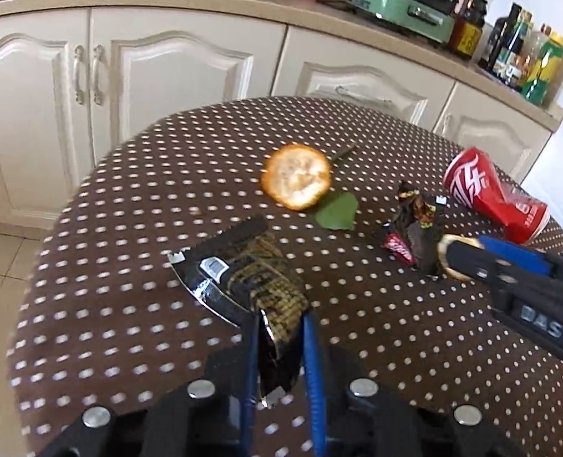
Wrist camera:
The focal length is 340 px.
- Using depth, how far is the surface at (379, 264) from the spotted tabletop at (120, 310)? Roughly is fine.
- In the real scene, the surface at (379, 264) and the spotted tabletop at (120, 310) are separated by 6 inches, point to point.
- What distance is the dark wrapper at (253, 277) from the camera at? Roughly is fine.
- The depth of the dark wrapper at (253, 277) is 6 inches.
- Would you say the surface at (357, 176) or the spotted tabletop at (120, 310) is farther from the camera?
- In terms of distance to the camera, between the surface at (357, 176) and the spotted tabletop at (120, 310) the larger belongs to the surface at (357, 176).
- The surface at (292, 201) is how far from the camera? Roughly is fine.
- From where the picture was taken, the surface at (292, 201) is about 9 inches away.
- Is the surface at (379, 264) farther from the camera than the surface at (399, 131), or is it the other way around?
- For the surface at (379, 264) versus the surface at (399, 131), the deeper object is the surface at (399, 131).
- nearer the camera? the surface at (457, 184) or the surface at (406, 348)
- Comparing the surface at (457, 184) and the surface at (406, 348), the smaller distance from the camera belongs to the surface at (406, 348).
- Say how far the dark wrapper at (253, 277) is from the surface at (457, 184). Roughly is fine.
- The real-world distance between the dark wrapper at (253, 277) and the surface at (457, 184) is approximately 9 inches.
